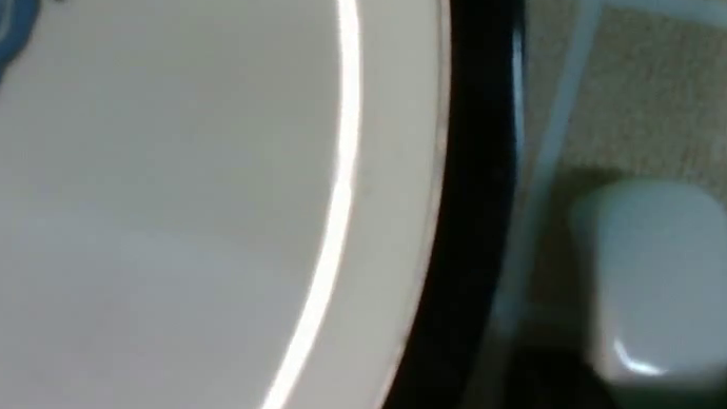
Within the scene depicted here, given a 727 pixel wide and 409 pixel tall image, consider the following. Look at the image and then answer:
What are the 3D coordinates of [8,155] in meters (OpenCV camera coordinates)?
(-0.036, -0.005, 0.095)

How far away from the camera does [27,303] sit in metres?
0.098

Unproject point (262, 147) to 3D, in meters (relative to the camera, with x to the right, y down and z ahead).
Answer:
(-0.009, -0.005, 0.090)

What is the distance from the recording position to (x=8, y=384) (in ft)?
0.328

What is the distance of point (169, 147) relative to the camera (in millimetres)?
93

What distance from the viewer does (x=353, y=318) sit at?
88 millimetres

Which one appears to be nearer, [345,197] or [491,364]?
[345,197]

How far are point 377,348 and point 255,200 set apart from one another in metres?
0.018

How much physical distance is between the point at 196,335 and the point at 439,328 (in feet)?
0.083

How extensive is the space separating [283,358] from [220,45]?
0.100 ft

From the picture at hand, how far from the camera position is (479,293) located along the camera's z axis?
8.6 cm

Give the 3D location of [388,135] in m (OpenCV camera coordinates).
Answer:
(0.002, -0.006, 0.085)

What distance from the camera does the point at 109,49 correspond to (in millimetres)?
92

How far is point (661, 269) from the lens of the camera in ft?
0.325

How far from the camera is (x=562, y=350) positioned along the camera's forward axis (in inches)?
4.32

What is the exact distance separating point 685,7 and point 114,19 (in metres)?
0.059

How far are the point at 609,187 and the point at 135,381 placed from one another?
0.174ft

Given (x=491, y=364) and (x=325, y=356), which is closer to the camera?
(x=325, y=356)

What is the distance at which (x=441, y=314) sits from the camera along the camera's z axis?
0.086 m
